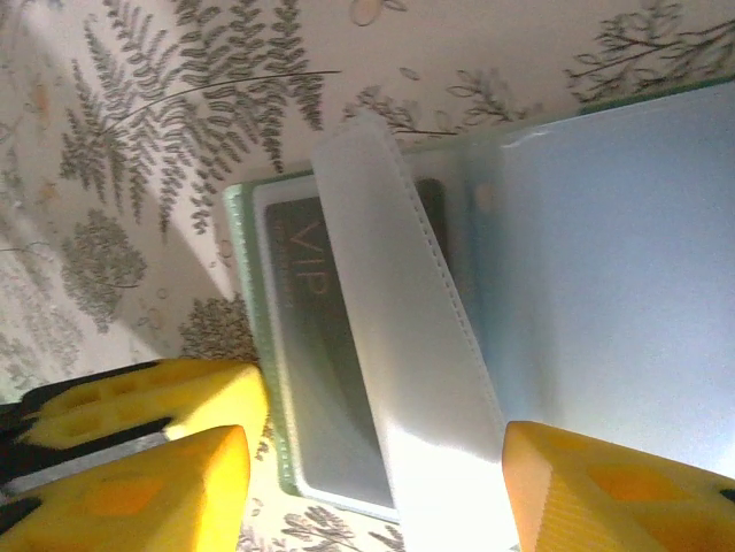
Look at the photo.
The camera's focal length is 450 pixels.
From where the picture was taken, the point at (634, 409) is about 3.6in away.
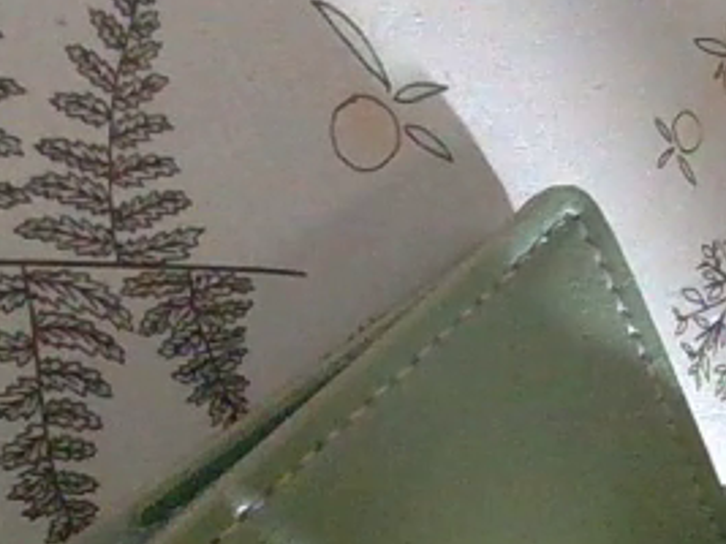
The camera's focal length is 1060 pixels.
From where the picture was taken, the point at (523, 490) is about 4.0in away.
